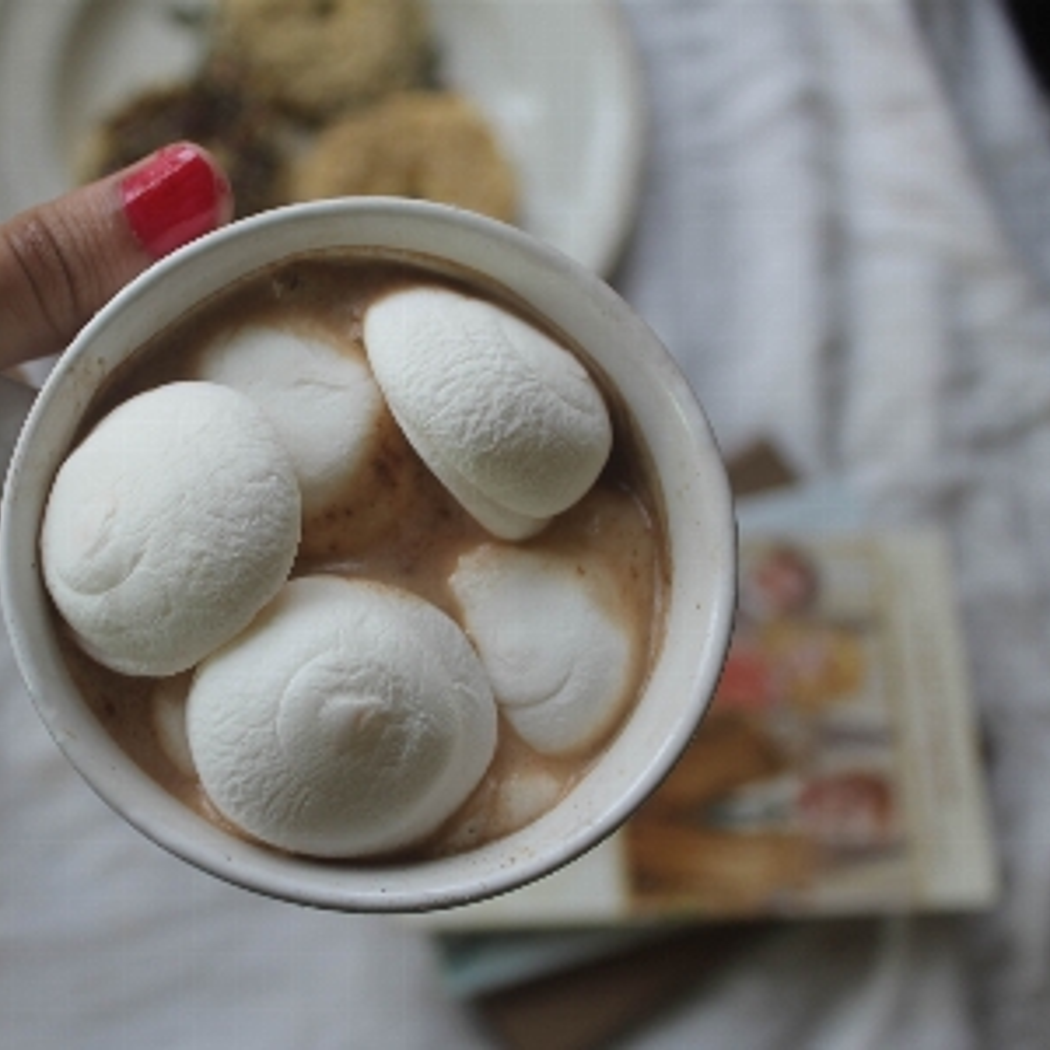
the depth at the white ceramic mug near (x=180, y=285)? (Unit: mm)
About 249 mm from the camera.

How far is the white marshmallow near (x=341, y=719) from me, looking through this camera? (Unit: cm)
22.8 cm from the camera.

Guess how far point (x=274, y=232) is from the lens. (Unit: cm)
That's 24.9 cm.

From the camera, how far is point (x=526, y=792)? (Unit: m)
0.249 m from the camera.

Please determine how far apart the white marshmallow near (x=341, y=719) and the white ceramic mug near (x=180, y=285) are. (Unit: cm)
roughly 6.1 cm

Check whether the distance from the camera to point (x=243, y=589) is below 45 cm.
Yep.

